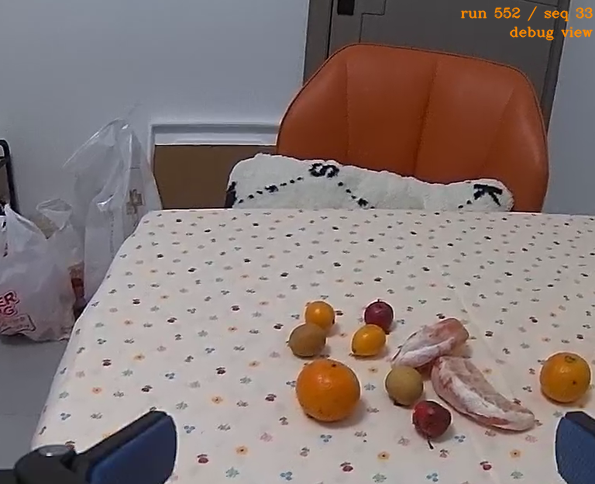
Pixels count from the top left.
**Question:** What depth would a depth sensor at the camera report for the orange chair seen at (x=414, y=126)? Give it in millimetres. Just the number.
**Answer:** 1024

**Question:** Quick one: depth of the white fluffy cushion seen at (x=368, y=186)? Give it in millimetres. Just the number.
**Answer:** 946

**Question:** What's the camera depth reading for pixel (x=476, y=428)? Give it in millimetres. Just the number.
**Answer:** 366

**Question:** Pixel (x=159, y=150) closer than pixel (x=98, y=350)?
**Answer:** nope

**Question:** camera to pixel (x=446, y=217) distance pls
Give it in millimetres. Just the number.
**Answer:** 698

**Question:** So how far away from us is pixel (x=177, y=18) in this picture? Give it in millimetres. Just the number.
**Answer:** 1704

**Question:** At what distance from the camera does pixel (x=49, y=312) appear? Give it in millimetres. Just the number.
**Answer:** 1561

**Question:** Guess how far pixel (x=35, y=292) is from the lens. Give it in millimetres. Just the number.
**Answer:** 1501

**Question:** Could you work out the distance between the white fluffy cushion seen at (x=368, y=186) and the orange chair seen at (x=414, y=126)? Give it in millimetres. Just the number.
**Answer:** 171

